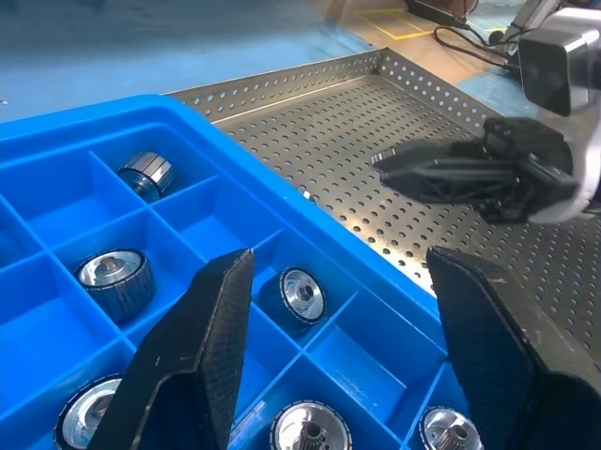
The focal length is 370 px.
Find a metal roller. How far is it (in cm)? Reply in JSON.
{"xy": [117, 278], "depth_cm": 17.8}
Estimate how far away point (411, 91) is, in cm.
55.3
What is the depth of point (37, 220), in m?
0.211
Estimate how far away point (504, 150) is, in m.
0.212
